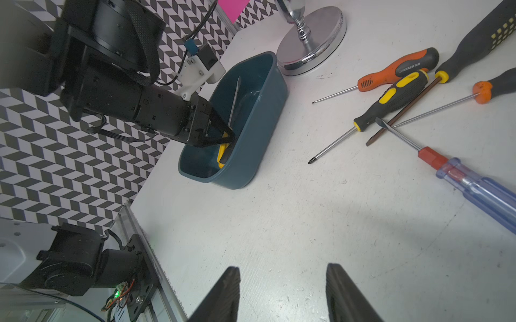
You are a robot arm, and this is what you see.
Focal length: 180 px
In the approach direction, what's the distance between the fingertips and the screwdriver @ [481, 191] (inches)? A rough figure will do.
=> 2
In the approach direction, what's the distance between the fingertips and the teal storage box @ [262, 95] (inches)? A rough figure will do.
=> 9
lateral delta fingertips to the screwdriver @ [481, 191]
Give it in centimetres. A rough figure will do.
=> right 16
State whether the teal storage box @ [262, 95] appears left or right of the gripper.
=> left
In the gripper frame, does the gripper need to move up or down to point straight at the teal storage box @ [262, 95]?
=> up
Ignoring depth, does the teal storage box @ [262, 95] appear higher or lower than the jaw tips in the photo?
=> higher
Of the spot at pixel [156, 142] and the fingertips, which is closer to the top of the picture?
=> the spot at pixel [156, 142]
